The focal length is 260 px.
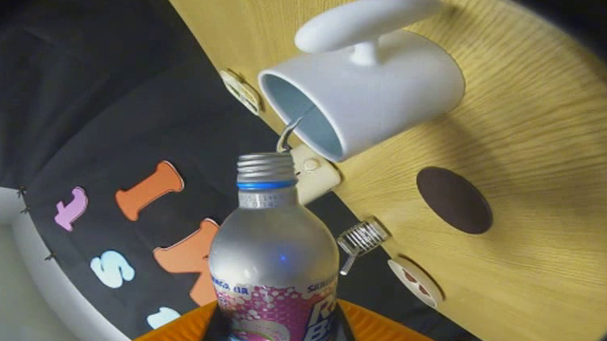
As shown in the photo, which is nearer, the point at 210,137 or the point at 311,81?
the point at 311,81

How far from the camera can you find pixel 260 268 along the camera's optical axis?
9.3 centimetres

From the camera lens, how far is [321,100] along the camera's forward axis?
112 millimetres

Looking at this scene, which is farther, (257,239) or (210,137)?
(210,137)

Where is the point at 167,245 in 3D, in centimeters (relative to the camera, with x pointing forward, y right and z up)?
(71.7, -42.5, -26.0)

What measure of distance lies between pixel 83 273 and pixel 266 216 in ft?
3.392

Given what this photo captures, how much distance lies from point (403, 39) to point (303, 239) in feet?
0.433

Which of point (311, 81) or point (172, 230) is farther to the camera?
point (172, 230)

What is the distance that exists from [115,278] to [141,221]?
0.280m

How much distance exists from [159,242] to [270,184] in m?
0.786

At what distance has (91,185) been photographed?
667 millimetres

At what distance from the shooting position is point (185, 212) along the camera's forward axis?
2.412 ft

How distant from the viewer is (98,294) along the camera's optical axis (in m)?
0.651

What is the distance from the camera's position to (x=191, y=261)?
2.385 ft

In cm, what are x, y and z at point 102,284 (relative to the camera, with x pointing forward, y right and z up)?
(65.9, -71.7, -44.2)

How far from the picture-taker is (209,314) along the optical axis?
4.14 inches

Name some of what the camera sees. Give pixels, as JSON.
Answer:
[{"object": "white cup", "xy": [370, 93]}, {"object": "dark round coaster", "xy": [454, 199]}, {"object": "wooden table", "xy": [555, 153]}, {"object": "small silver bottle cap", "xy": [362, 238]}]

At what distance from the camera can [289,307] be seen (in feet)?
0.309
